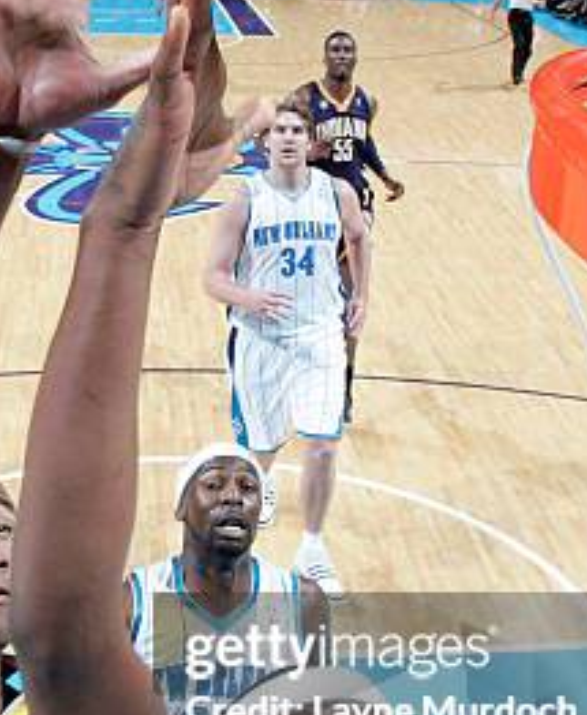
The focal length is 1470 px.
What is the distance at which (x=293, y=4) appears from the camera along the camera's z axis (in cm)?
2376

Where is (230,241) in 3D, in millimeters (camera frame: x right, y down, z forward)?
(-248, -454, 5755)

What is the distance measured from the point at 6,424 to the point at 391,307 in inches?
116

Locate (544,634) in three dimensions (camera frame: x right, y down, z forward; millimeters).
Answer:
(915, 1017, 5459)

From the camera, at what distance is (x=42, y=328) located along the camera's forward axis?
27.2 ft

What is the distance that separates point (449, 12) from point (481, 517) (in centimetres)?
1747

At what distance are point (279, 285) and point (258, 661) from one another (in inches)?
86.7

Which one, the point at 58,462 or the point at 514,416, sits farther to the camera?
the point at 514,416

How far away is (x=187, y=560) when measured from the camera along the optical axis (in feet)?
12.7

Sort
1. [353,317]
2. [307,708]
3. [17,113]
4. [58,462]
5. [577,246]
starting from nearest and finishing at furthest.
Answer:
1. [58,462]
2. [17,113]
3. [307,708]
4. [577,246]
5. [353,317]

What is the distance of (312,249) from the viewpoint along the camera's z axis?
19.0 ft

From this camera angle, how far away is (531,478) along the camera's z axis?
6730 mm

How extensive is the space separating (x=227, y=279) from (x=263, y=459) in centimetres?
85

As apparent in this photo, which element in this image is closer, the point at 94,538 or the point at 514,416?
the point at 94,538

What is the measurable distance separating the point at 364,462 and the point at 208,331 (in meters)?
1.84

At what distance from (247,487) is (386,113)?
11307 millimetres

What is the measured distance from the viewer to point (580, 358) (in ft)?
27.0

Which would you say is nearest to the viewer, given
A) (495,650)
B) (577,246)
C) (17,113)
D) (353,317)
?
(17,113)

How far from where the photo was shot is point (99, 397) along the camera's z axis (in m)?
1.35

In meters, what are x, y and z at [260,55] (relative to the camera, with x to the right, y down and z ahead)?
(-0.41, -3.64, 17.86)

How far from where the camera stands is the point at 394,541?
19.9ft

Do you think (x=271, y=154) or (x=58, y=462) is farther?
(x=271, y=154)

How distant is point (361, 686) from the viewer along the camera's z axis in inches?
92.4
